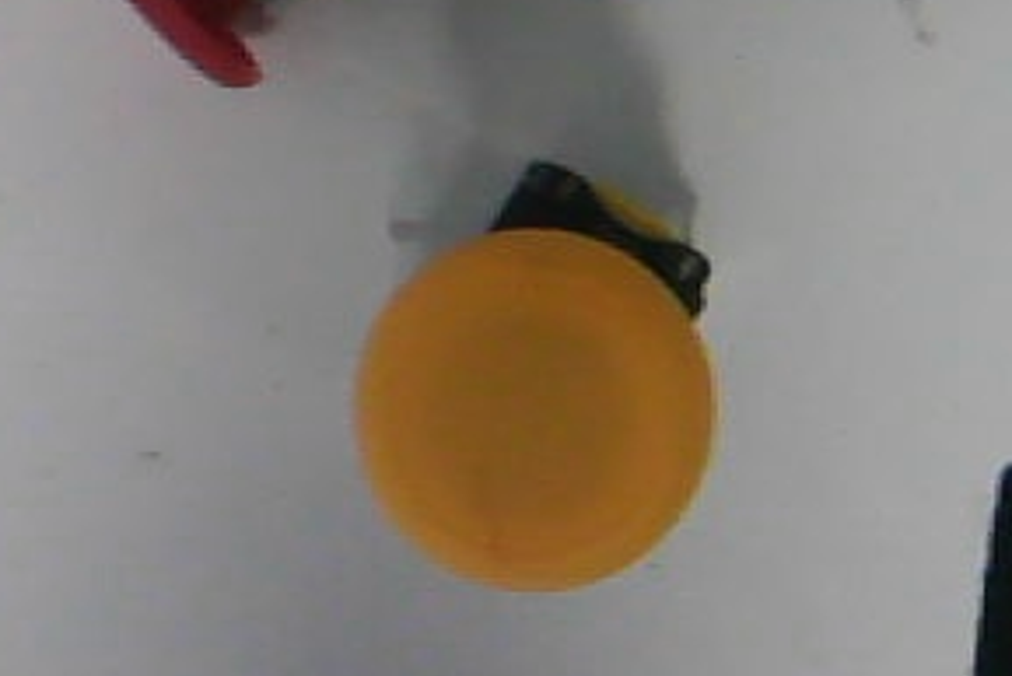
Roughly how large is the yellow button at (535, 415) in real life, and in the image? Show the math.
True size: about 3.7 cm
Endpoints: (535, 232), (535, 586)
Size in pixels = 586 - 232 = 354 px
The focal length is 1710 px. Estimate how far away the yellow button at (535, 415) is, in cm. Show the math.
Distance = focal length * true size / size in pixels = 1710 * 3.7 / 354 = 17.9 cm
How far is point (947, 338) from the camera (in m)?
0.261
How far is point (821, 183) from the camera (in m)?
0.262
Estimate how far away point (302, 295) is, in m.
0.268
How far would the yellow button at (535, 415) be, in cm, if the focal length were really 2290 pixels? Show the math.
Distance = focal length * true size / size in pixels = 2290 * 3.7 / 354 = 23.9 cm
